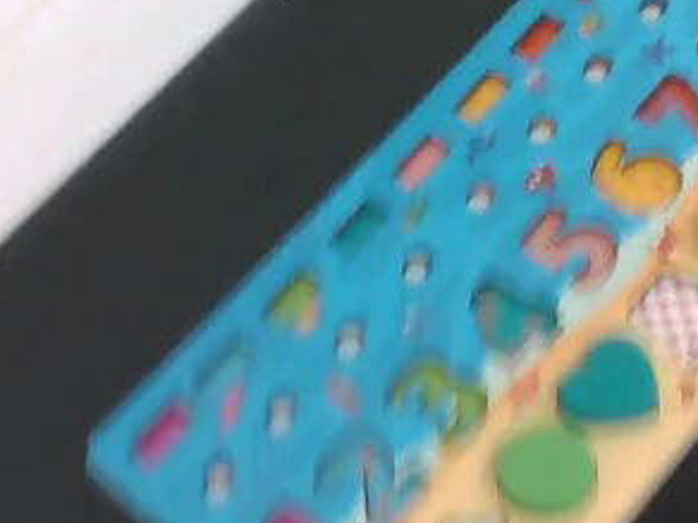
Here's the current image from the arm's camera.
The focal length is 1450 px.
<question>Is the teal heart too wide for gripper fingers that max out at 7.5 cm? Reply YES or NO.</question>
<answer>NO</answer>
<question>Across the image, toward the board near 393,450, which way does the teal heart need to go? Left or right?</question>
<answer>left</answer>
